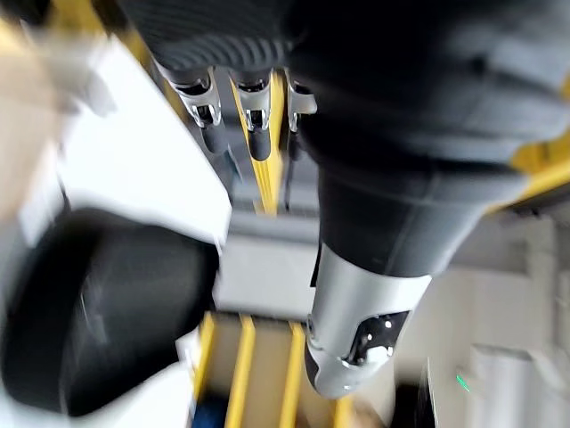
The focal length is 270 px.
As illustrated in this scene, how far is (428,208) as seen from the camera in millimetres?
62

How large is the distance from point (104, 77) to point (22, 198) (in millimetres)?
88

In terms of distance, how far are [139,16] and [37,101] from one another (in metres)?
0.104

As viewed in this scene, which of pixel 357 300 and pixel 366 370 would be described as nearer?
pixel 357 300

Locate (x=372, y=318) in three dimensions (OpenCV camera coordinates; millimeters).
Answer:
(34, 43, 116)

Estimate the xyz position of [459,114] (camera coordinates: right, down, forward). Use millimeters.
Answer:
(31, -20, 50)

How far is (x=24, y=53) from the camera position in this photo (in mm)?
122

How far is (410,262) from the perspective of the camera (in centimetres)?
8.4

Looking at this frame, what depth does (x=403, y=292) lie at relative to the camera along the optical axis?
4.02 inches

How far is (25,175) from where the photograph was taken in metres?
0.122

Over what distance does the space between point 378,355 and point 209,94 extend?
0.152m

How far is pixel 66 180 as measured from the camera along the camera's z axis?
142 mm

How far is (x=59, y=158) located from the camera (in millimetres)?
138

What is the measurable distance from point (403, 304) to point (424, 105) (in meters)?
0.083

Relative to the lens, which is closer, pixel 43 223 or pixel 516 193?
pixel 516 193

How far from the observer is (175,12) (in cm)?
6.5

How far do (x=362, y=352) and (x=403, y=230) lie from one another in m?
0.091

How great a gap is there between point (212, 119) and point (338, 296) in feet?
0.362

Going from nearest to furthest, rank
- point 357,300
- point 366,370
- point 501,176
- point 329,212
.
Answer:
point 501,176, point 329,212, point 357,300, point 366,370

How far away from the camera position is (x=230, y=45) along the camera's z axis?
2.75 inches

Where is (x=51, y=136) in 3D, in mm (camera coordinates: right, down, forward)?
(-122, -42, 134)

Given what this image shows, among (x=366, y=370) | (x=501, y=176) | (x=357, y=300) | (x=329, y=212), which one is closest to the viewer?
(x=501, y=176)

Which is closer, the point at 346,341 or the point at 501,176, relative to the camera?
the point at 501,176
